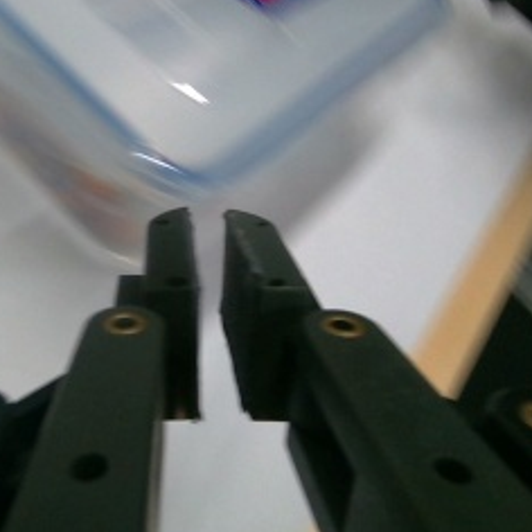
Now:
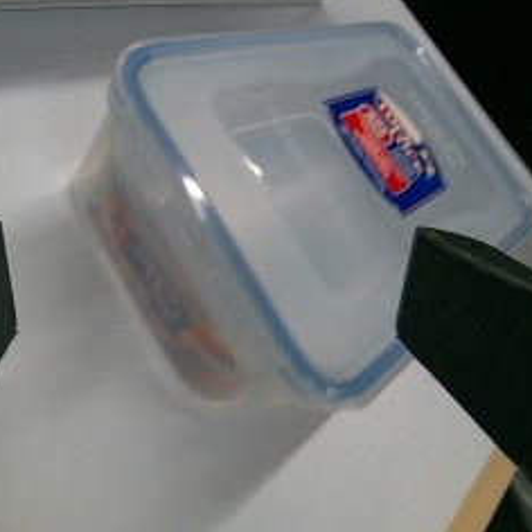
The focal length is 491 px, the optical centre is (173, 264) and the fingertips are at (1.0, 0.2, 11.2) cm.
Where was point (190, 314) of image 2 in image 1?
[70, 163]
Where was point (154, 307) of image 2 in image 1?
[57, 179]
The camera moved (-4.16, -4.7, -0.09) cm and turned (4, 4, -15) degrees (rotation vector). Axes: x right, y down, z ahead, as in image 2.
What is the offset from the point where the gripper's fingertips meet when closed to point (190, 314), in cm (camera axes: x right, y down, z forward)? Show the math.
Match in image 1: (70, 163)
Lens distortion: small
Without the rotation = (70, 163) rotated by (-4, -4, 15) degrees = (61, 169)
Disparity in y = 169 - 314 = -145 px
Pixels from centre = 169 - 264 = -95 px
Depth = (focal length * move down - pixels from centre * move ahead) / disparity = (491 * (-4.7) - (-95) * (-0.09)) / (-145) = (-2307.7 - 8.55) / (-145) = -2316.25 / (-145) = 16.0 cm
Right of the camera = (x - centre x) * depth / focal length = (190 - 173) * 16.0 / 491 = 0.6 cm
Down from the camera = (y - centre y) * depth / focal length = (314 - 264) * 16.0 / 491 = 1.6 cm
From the fingertips = (right, down, depth) - fingertips = (0.6, 1.6, 16.0) - (1.0, 0.2, 11.2) = (-0.4, 1.4, 4.8) cm
If I closed now, would that point be between the fingertips? no
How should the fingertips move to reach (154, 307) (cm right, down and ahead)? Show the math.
Match in image 1: (57, 179)
Lens distortion: small
Without the rotation = (57, 179) rotated by (-4, -4, 15) degrees = (44, 181)
Disparity in y = 181 - 307 = -126 px
Pixels from centre = 181 - 264 = -83 px
Depth = (focal length * move down - pixels from centre * move ahead) / disparity = (491 * (-4.7) - (-83) * (-0.09)) / (-126) = (-2307.7 - 7.47) / (-126) = -2315.17 / (-126) = 18.4 cm
Right of the camera = (x - centre x) * depth / focal length = (154 - 173) * 18.4 / 491 = -0.7 cm
Down from the camera = (y - centre y) * depth / focal length = (307 - 264) * 18.4 / 491 = 1.6 cm
From the fingertips = (right, down, depth) - fingertips = (-0.7, 1.6, 18.4) - (1.0, 0.2, 11.2) = (-1.7, 1.4, 7.2) cm
If I closed now, would that point be between the fingertips? no
